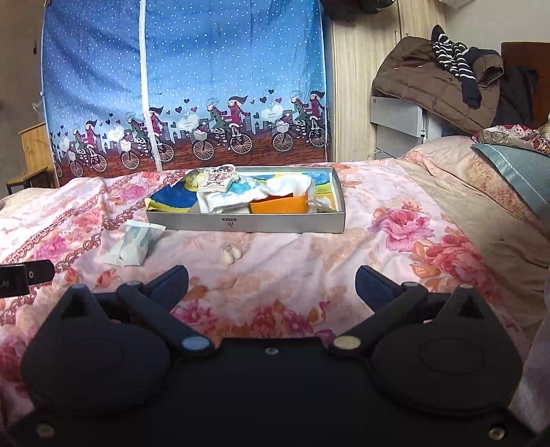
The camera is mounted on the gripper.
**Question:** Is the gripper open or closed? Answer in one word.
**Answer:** Open

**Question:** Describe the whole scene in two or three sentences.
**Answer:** A black gripper faces a bed covered with a pink floral sheet, on which a shallow grey box holds colourful cloths and other items. Behind the bed hangs a blue curtain printed with people riding bicycles. On the right, dark clothes are piled up near some pillows.

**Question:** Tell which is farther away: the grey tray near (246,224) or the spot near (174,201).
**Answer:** The spot near (174,201).

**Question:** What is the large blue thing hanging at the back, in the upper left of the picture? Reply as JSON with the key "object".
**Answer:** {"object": "curtain"}

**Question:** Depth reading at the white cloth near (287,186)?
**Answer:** 42.1 centimeters.

